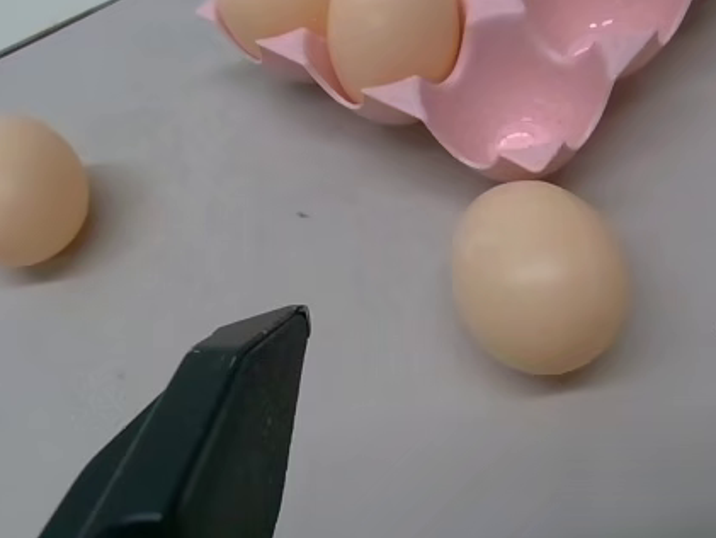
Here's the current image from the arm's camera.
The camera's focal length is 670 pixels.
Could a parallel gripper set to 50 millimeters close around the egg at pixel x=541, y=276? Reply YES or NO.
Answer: YES
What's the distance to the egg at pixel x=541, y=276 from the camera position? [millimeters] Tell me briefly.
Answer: The distance between the lens and the egg at pixel x=541, y=276 is 136 millimeters.
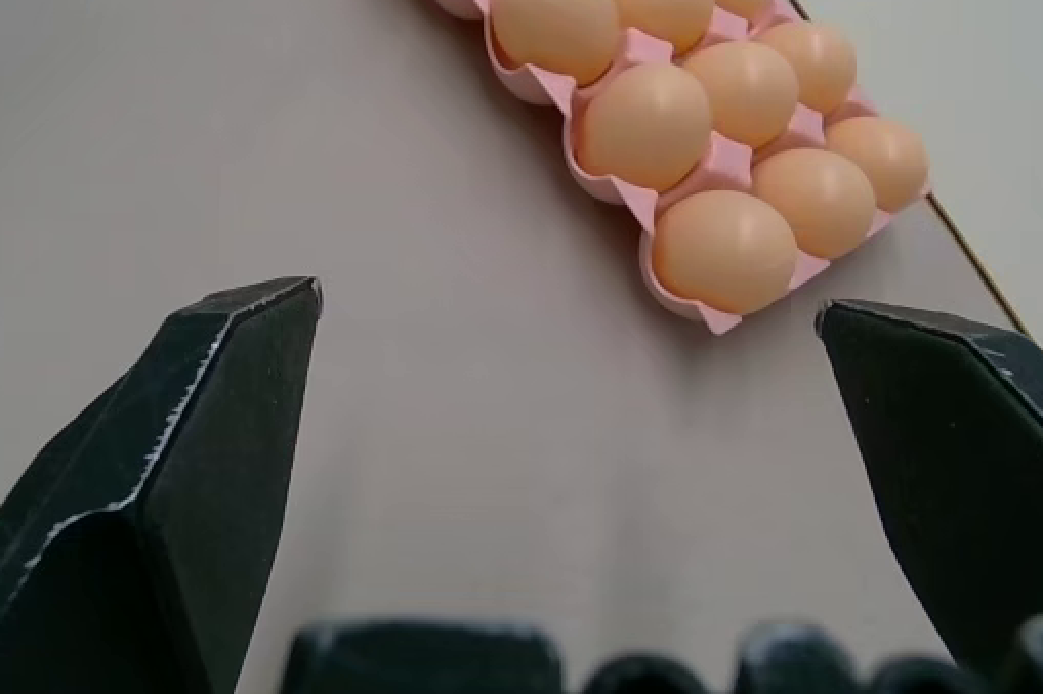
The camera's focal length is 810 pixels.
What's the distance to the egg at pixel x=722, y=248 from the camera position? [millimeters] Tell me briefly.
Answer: The distance between the lens and the egg at pixel x=722, y=248 is 237 millimeters.
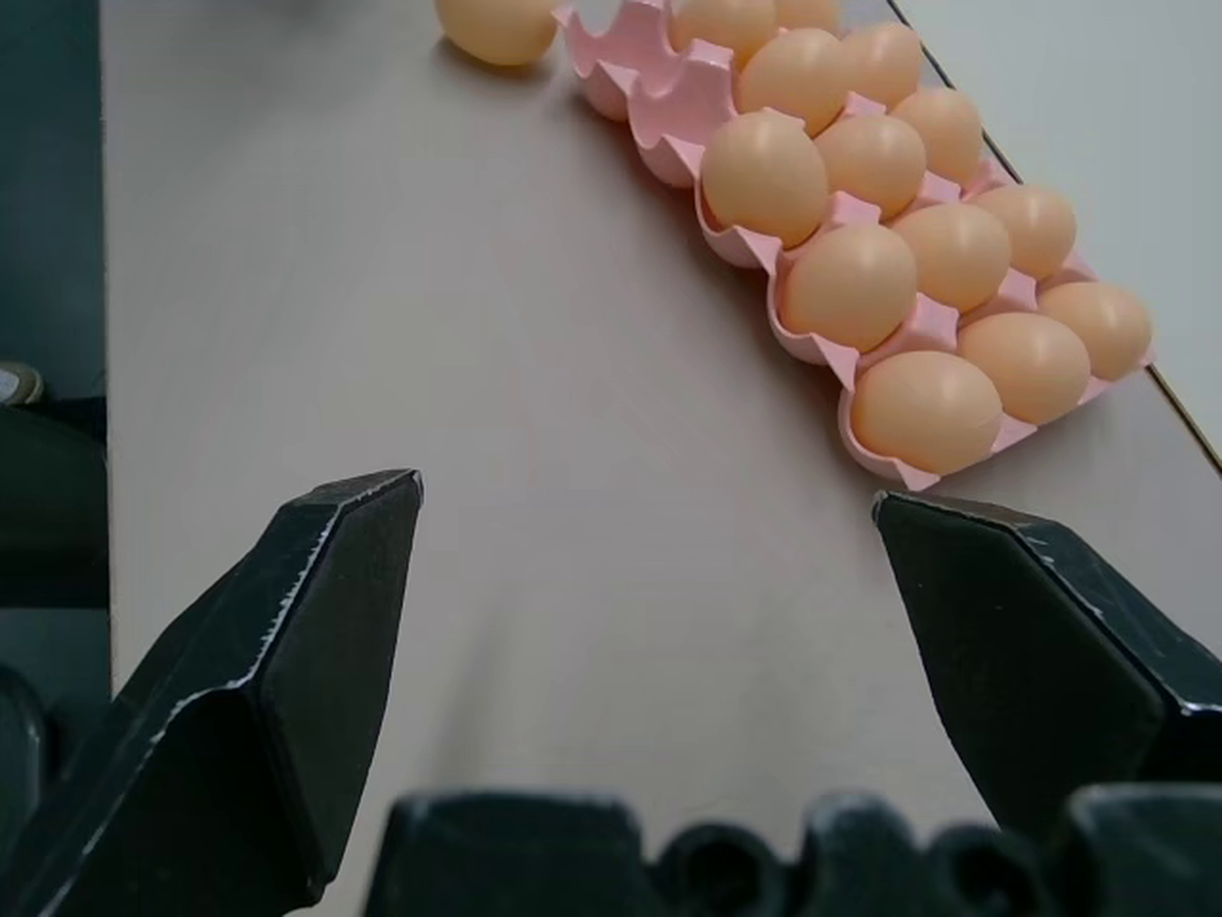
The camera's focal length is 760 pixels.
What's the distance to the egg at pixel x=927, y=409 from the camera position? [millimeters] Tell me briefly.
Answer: The distance between the lens and the egg at pixel x=927, y=409 is 221 millimeters.
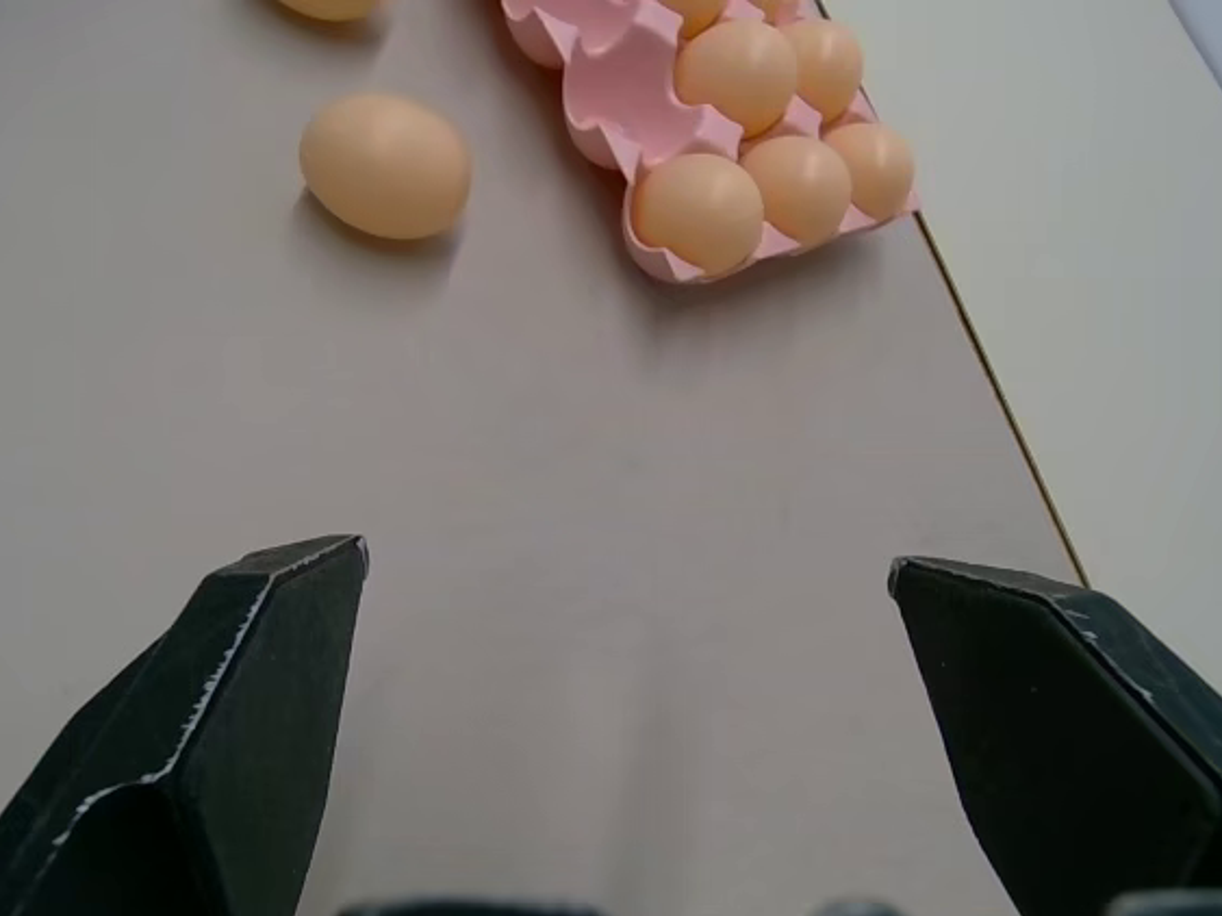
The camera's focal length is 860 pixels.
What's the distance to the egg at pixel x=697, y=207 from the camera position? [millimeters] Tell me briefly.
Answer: The distance between the lens and the egg at pixel x=697, y=207 is 267 millimeters.
